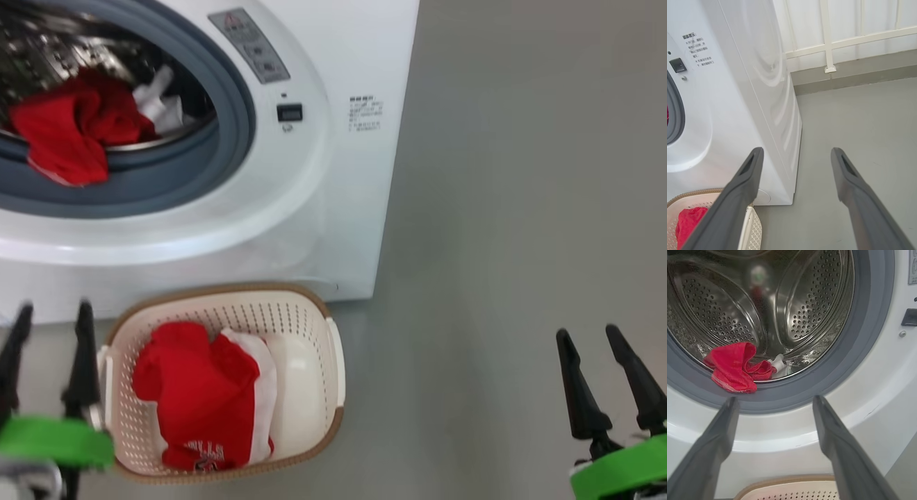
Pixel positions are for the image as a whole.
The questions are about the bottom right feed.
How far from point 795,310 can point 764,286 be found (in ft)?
0.33

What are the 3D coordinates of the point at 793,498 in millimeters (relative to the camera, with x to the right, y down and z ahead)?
(4, 264, 405)

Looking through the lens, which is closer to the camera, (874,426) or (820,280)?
(874,426)

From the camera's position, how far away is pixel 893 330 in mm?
249

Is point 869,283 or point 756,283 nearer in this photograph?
point 869,283

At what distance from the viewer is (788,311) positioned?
0.49 m

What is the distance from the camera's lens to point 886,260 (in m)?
0.20

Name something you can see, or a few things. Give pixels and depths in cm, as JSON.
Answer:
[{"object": "clothes", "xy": [732, 368], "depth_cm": 32.2}]

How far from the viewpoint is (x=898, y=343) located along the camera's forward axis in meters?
0.26

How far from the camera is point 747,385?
0.31 m

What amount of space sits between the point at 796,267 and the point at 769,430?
37.3 cm

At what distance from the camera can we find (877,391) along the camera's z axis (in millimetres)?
299

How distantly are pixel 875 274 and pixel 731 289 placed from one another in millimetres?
353

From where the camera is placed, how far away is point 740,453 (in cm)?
33.3

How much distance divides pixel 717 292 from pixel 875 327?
0.38 metres

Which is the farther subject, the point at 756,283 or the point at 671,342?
the point at 756,283

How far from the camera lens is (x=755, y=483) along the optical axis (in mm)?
362

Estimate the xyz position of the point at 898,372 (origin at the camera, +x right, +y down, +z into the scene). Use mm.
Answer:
(152, -4, 281)
